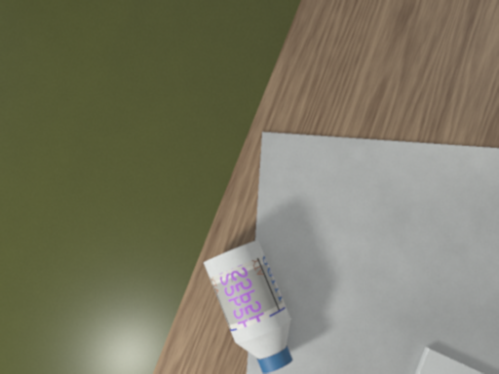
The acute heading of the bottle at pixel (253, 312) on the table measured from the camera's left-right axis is 68 deg.
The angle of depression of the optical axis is 81 deg.
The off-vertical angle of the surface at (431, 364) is 90 deg.
